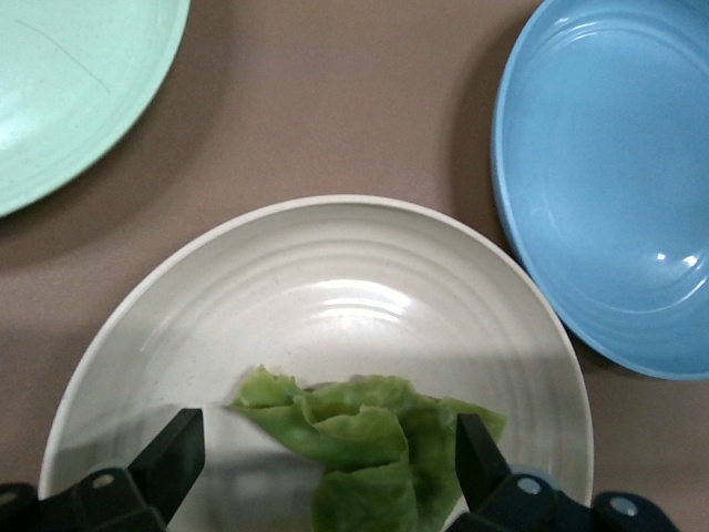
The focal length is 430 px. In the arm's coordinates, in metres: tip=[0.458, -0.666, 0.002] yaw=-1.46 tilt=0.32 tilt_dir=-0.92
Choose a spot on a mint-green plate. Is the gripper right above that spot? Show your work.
Mint-green plate: pixel (84, 63)
Where the gripper would land: (331, 433)
Gap right in the image ≈ -0.087 m
Gap up in the image ≈ 0.137 m
Image right, in the arm's axes = (cos(yaw), sin(yaw)) = (cos(-1.46), sin(-1.46)) = (0.111, -0.994)
Image up, in the arm's axes = (-sin(yaw), cos(yaw)) = (0.994, 0.111)
Move = gap right × image right + gap up × image up = -0.087 × (0.111, -0.994) + 0.137 × (0.994, 0.111) = (0.127, 0.102) m
New position = tip + move = (0.458, -0.666) + (0.127, 0.102) = (0.585, -0.564) m
Distance to move = √(0.127² + 0.102²) = 0.163 m
Lined up (within 0.02 m)? 0.163 ≥ 0.02, so no
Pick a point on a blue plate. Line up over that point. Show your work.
Blue plate: pixel (602, 124)
Where the gripper would land: (331, 433)
Gap right in the image ≈ 0.143 m
Gap up in the image ≈ 0.137 m
Image right, in the arm's axes = (cos(yaw), sin(yaw)) = (cos(-1.46), sin(-1.46)) = (0.111, -0.994)
Image up, in the arm's axes = (-sin(yaw), cos(yaw)) = (0.994, 0.111)
Move = gap right × image right + gap up × image up = 0.143 × (0.111, -0.994) + 0.137 × (0.994, 0.111) = (0.152, -0.127) m
New position = tip + move = (0.458, -0.666) + (0.152, -0.127) = (0.610, -0.793) m
Distance to move = √(0.152² + (-0.127)²) = 0.198 m
Lined up already (within 0.02 m)? 0.198 ≥ 0.02, so no
